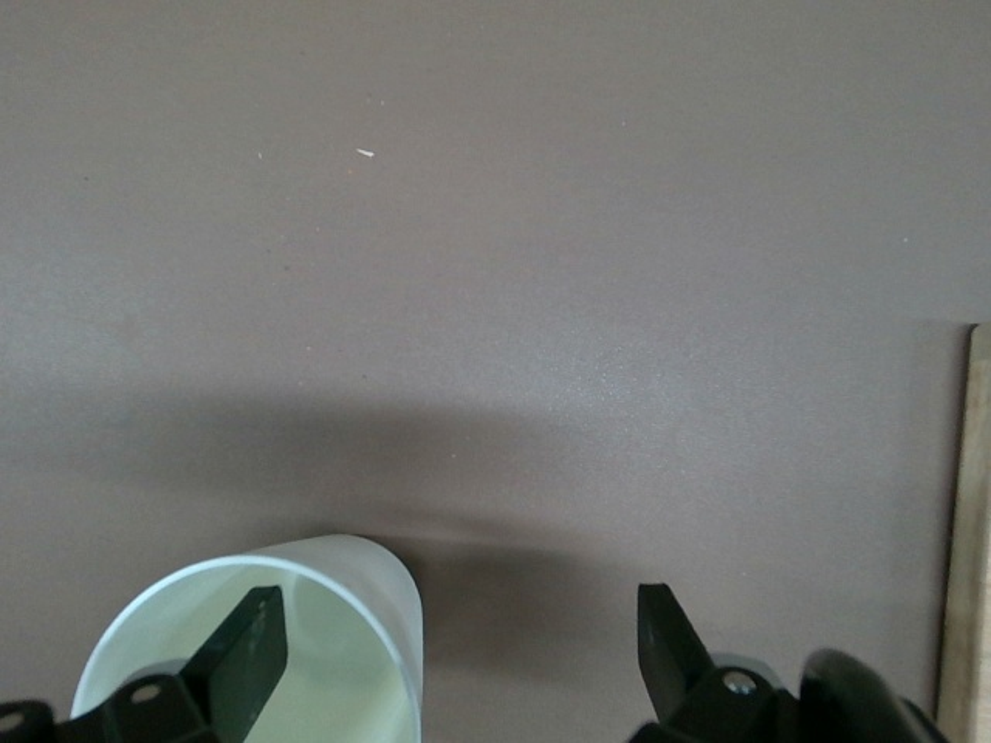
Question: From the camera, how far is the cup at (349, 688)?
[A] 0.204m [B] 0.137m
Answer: A

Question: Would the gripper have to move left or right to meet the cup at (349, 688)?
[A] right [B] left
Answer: B

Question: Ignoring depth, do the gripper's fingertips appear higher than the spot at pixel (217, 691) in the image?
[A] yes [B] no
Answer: A

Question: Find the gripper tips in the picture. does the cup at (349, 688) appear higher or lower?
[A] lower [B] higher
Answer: A

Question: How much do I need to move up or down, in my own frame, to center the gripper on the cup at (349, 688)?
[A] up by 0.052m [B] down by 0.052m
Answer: B

